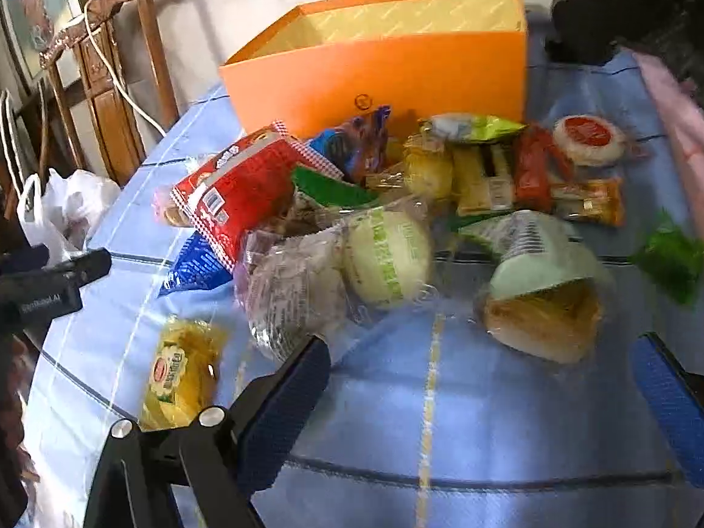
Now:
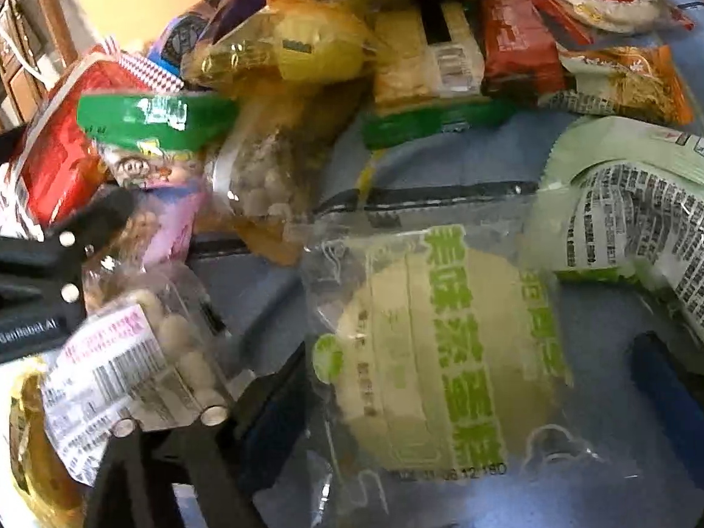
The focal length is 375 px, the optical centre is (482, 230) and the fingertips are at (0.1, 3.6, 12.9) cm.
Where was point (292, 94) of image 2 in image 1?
[417, 199]
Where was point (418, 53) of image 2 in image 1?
[480, 182]
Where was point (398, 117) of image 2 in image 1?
[470, 217]
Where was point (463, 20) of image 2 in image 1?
[504, 161]
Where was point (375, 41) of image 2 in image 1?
[456, 172]
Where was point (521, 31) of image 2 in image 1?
[533, 174]
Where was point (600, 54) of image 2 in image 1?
[576, 185]
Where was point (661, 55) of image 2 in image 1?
[613, 184]
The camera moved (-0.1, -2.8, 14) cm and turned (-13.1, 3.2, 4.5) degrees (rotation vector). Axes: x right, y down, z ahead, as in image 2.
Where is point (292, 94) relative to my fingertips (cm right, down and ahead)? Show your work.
In image 1: (417, 199)
Lens distortion: too large to triangulate
Depth ~ 12.5 cm
Right of the camera ~ -7.4 cm
Down from the camera ~ -5.3 cm
From the fingertips = (right, down, depth) - fingertips = (-7.4, -5.3, 12.5) - (0.1, 3.6, 12.9) = (-7.5, -8.9, -0.4) cm
Between the fingers? no
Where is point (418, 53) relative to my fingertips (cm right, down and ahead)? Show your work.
In image 1: (480, 182)
Lens distortion: too large to triangulate
Depth ~ 14.3 cm
Right of the camera ~ -2.7 cm
Down from the camera ~ -7.5 cm
From the fingertips = (right, down, depth) - fingertips = (-2.7, -7.5, 14.3) - (0.1, 3.6, 12.9) = (-2.8, -11.1, 1.4) cm
Between the fingers? no
